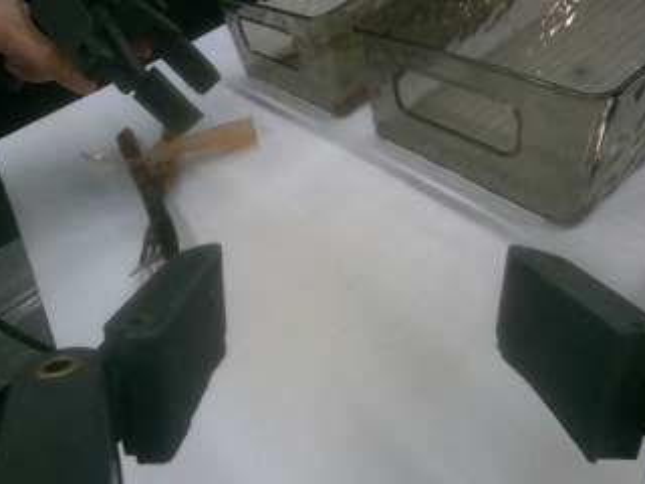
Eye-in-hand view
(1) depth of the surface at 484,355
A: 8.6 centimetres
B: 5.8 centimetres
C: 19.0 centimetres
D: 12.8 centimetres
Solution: C
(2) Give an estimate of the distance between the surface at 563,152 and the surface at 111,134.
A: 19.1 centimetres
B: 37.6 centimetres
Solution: B
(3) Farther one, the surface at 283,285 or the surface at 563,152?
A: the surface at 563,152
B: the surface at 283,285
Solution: B
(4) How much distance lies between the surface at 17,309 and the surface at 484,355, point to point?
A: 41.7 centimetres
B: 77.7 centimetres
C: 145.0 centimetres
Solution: C
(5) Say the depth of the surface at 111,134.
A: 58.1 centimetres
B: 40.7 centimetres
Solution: B
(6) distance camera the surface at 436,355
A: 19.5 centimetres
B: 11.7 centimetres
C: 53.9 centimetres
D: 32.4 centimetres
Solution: A
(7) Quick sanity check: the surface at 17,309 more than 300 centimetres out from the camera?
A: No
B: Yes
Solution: A
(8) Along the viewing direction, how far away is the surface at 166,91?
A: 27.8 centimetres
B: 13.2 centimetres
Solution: A
